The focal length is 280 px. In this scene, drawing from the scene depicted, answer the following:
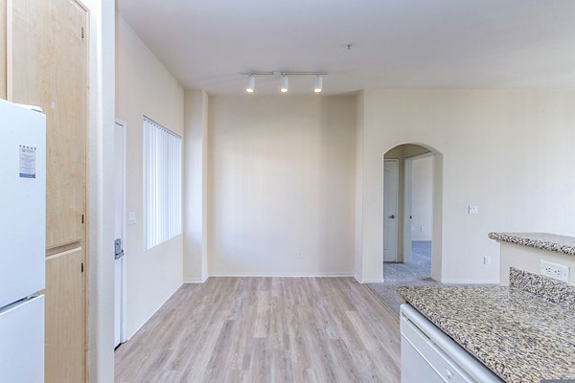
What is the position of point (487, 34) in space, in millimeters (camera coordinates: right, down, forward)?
(1959, -1536, 2752)

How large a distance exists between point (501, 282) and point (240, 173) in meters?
3.81

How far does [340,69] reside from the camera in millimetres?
3562

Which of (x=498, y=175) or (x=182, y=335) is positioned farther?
(x=498, y=175)

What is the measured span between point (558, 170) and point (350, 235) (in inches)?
132

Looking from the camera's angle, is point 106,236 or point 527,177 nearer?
point 106,236

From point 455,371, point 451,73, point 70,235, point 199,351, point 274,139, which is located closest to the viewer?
point 455,371

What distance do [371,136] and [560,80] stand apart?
2680 mm

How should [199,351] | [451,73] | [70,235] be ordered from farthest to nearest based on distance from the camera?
[451,73] > [199,351] > [70,235]

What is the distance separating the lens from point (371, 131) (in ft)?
14.2

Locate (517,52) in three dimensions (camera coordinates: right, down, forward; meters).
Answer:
(2.55, -1.55, 3.12)

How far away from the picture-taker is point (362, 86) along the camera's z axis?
418 centimetres

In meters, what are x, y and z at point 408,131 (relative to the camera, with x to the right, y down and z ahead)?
(1.87, -0.92, 4.33)

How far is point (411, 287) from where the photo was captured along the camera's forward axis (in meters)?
1.44

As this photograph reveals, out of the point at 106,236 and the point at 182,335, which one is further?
the point at 182,335

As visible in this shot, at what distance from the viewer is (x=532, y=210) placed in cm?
433

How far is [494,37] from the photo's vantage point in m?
2.80

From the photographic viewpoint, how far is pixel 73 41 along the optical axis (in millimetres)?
1355

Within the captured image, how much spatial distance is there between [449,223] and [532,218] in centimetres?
128

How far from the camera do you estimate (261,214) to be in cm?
471

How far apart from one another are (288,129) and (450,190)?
8.89ft

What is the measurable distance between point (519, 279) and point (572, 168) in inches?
179

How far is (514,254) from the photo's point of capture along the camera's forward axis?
1.41 m
